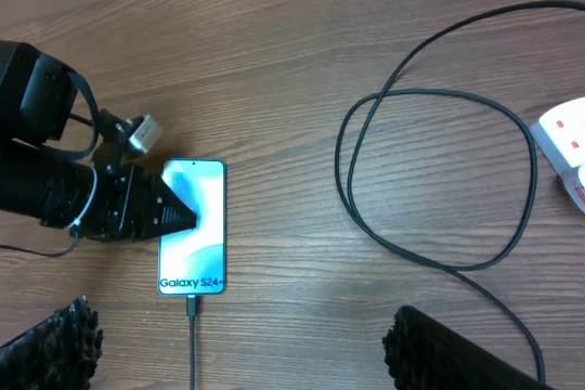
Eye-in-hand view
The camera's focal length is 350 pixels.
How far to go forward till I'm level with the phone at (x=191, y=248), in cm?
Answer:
28.0
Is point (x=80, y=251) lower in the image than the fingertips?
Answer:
no
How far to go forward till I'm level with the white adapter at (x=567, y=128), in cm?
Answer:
24.6
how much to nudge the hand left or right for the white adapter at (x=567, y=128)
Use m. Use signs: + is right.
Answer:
0.290
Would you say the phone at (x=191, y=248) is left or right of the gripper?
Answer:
left
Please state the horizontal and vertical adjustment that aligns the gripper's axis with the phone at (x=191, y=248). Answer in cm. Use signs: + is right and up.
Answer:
-7.1, -16.1
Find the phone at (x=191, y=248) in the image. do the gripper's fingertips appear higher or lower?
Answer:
lower
